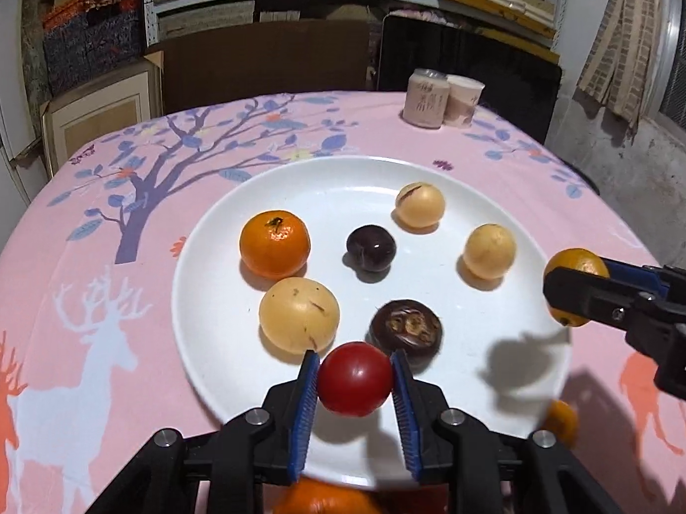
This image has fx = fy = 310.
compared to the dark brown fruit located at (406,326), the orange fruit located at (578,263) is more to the right in this shot.
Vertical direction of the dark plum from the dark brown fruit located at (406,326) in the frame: up
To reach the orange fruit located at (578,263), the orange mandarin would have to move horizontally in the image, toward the right.
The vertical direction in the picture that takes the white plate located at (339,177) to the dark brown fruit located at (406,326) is down.
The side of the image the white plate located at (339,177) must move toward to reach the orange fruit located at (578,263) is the right.
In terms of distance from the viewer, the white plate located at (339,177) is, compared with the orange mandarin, farther.
